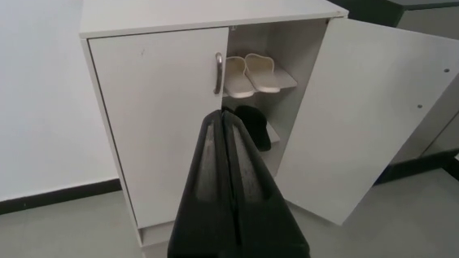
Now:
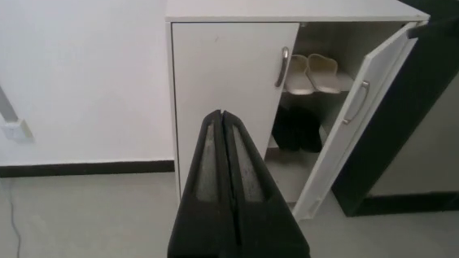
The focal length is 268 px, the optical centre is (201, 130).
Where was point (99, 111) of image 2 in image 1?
[29, 138]
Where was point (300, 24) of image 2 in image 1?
[230, 27]
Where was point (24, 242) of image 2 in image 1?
out of view
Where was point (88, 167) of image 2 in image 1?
[27, 200]
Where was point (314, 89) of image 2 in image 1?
[255, 90]
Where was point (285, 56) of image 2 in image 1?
[219, 61]
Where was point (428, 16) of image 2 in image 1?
[347, 12]
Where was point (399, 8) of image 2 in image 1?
[321, 5]
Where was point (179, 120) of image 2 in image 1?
[117, 142]
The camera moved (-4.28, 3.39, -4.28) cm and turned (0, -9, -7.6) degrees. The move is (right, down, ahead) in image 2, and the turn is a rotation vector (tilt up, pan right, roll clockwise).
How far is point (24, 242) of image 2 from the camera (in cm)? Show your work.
Same point in image 1: out of view, so can't triangulate
Depth ≈ 104.9 cm
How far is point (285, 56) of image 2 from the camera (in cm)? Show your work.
Same point in image 1: (219, 61)
Lens distortion: small
With the camera's turn undone = (219, 61) rotated by (0, 9, 7.6) degrees = (271, 65)
Disparity in x = 271 − 285 = -14 px
Pixels from centre = 271 − 201 = 70 px
Depth = (focal length × move right − pixels from centre × move ahead) / disparity = (268 × (-4.28) − 70 × (-4.28)) / (-14) = (-1147.04 − (-299.6)) / (-14) = -847.44 / (-14) = 60.5 cm
